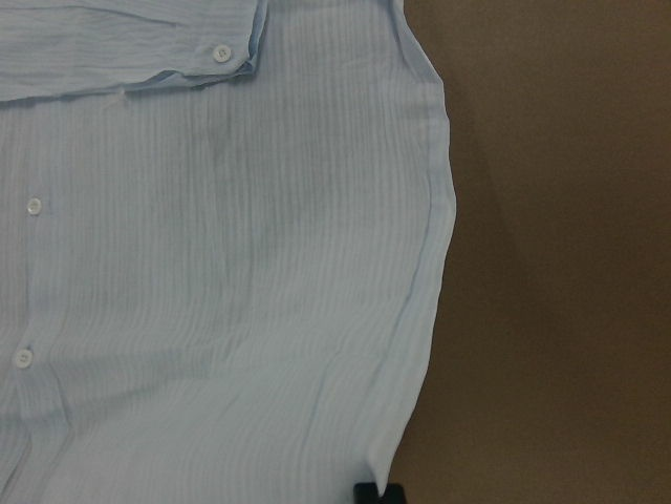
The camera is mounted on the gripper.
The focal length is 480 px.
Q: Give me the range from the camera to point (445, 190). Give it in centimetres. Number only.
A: 29.7
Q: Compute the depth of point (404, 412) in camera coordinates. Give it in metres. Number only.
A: 0.198
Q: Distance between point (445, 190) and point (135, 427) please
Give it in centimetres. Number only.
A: 23.6
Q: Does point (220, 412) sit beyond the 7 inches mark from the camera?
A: Yes
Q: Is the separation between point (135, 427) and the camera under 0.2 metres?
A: No
